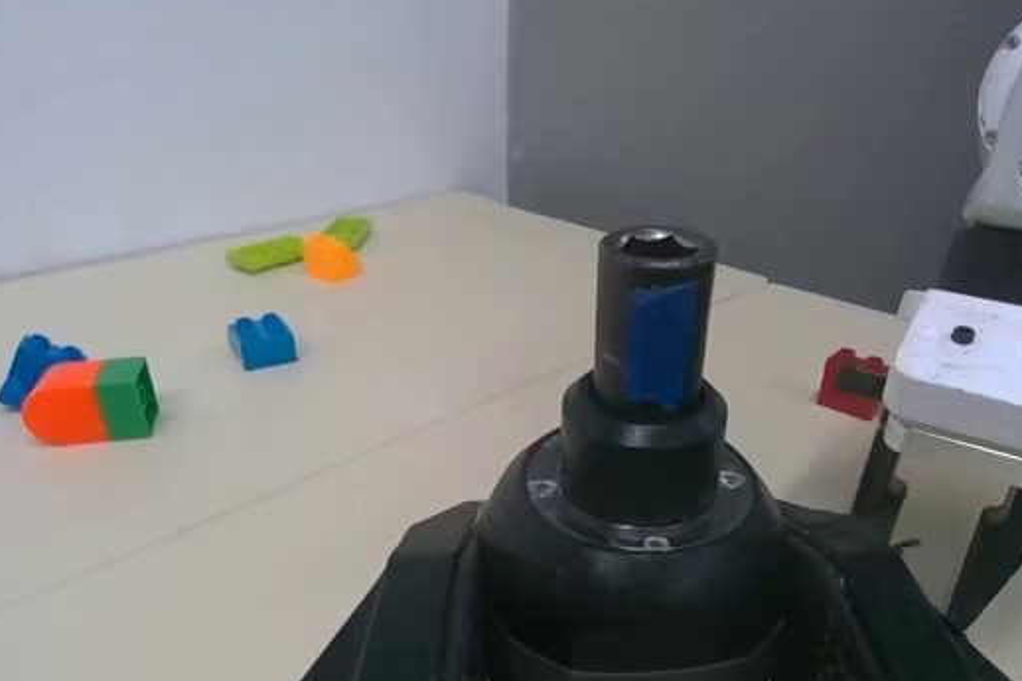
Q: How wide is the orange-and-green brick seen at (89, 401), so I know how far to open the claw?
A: Roughly 3.8 cm.
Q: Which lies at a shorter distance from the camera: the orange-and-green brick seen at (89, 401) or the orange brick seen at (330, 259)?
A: The orange-and-green brick.
